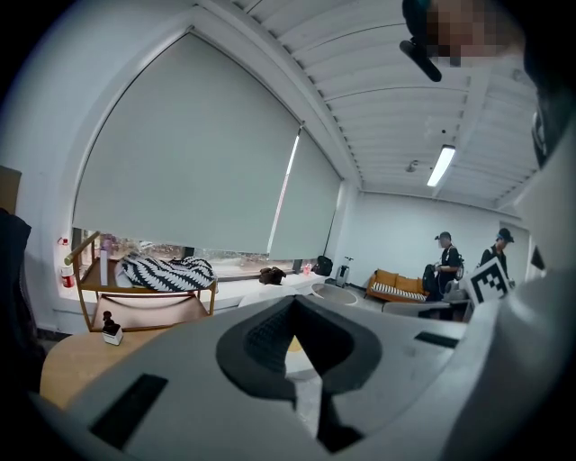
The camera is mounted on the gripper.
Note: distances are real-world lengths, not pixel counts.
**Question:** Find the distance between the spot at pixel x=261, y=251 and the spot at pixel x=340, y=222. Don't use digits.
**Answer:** two hundred one centimetres

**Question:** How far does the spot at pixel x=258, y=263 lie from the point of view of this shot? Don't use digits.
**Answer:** one hundred seventy-four centimetres

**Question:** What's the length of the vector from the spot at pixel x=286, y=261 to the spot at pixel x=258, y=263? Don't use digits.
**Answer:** fifty-six centimetres

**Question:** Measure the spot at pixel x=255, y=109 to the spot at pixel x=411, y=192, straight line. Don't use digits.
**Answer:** three hundred eighty centimetres

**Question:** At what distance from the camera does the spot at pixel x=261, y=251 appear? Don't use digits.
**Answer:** one hundred forty-eight centimetres

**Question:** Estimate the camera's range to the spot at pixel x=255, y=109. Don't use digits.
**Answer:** one hundred seven centimetres

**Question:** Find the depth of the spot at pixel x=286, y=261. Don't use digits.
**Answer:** two hundred seventeen centimetres

